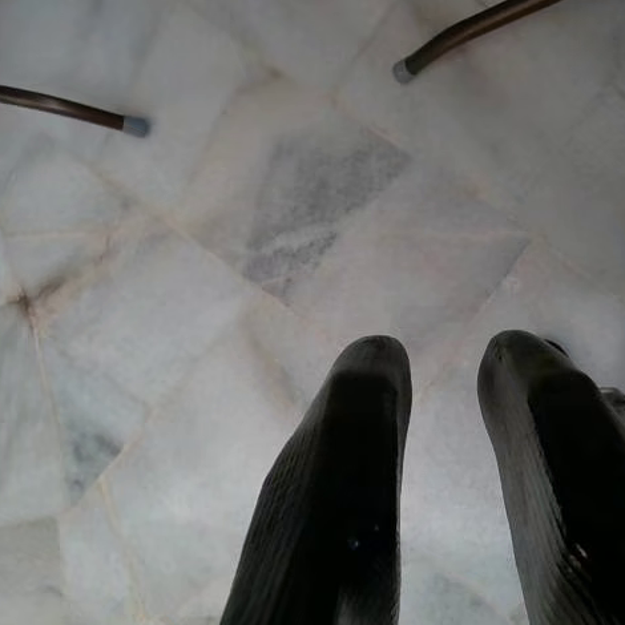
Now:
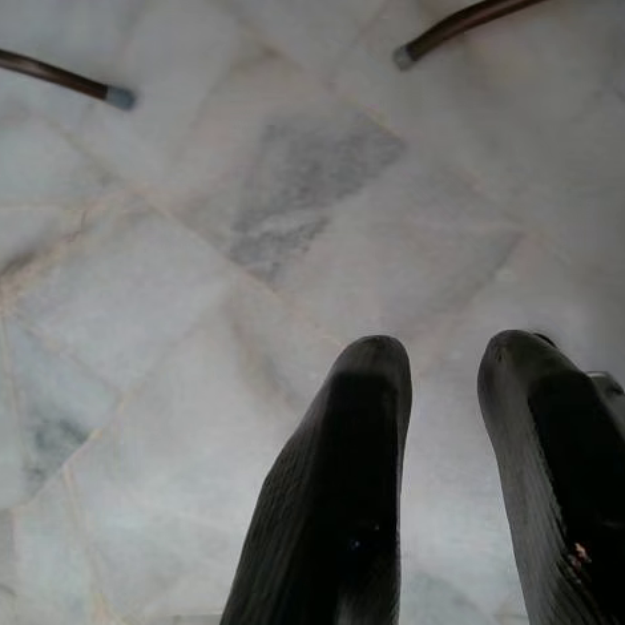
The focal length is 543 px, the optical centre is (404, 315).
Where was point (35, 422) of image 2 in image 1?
[73, 436]
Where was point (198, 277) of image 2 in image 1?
[216, 294]
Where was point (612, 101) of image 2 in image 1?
[614, 103]
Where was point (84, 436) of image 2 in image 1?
[117, 449]
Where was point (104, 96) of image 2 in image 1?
[121, 126]
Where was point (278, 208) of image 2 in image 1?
[289, 225]
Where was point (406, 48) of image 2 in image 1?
[406, 62]
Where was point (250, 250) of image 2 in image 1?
[264, 267]
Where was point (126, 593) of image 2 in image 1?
[163, 596]
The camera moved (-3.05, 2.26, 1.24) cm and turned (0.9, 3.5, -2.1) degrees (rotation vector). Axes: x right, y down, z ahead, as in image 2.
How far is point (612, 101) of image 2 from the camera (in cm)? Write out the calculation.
Same point in image 1: (614, 103)
Lens distortion: small
Corrected for the turn = (614, 103) rotated by (-0.9, -3.5, 2.1) degrees = (583, 124)
Parallax in x = 583 - 612 = -29 px
Pixels from centre = 583 - 404 = 179 px
Depth = (focal length * move right - pixels from centre * move ahead) / parallax = (543 * (-3.05) - 179 * 1.24) / (-29) = (-1656.15 - 221.96) / (-29) = -1878.11 / (-29) = 64.8 cm
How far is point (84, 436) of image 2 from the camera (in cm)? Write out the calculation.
Same point in image 1: (117, 449)
Lens distortion: small
Corrected for the turn = (117, 449) rotated by (-0.9, -3.5, 2.1) degrees = (67, 451)
Parallax in x = 67 - 84 = -17 px
Pixels from centre = 67 - 404 = -337 px
Depth = (focal length * move right - pixels from centre * move ahead) / parallax = (543 * (-3.05) - (-337) * 1.24) / (-17) = (-1656.15 - (-417.88)) / (-17) = -1238.27 / (-17) = 72.8 cm
